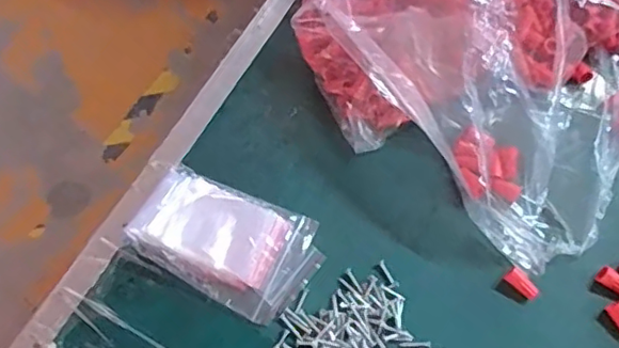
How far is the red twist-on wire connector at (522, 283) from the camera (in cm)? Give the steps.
Edge pixels: (508, 271), (537, 295)
Actual span ≈ 2.5 cm
Span in pixels = sqrt((537 - 508)^2 + (295 - 271)^2) = 38 px
Focal length ≈ 620 px
Depth = focal length * actual span / span in pixels = 620 * 2.5 / 38 = 40.8 cm
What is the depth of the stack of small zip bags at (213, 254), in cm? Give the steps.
Edge pixels: (150, 195), (303, 286)
Actual span ≈ 11.8 cm
Span in pixels = sqrt((303 - 150)^2 + (286 - 195)^2) = 178 px
Depth = focal length * actual span / span in pixels = 620 * 11.8 / 178 = 41.1 cm
